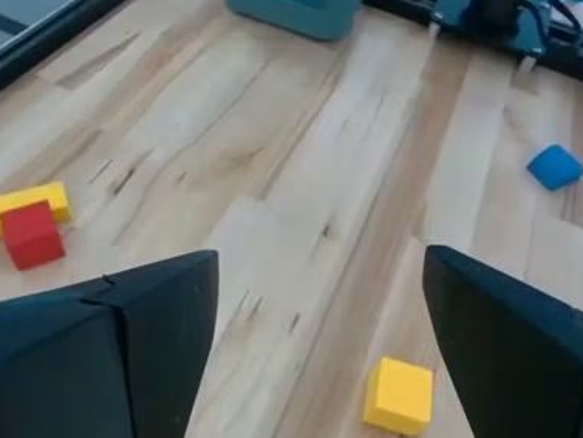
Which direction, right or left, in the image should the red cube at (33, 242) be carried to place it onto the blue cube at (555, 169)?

Right

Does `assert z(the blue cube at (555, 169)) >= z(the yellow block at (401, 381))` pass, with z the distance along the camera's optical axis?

Yes

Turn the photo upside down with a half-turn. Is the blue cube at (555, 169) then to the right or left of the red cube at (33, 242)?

Left

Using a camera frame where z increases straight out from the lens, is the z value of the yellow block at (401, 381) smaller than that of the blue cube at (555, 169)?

Yes

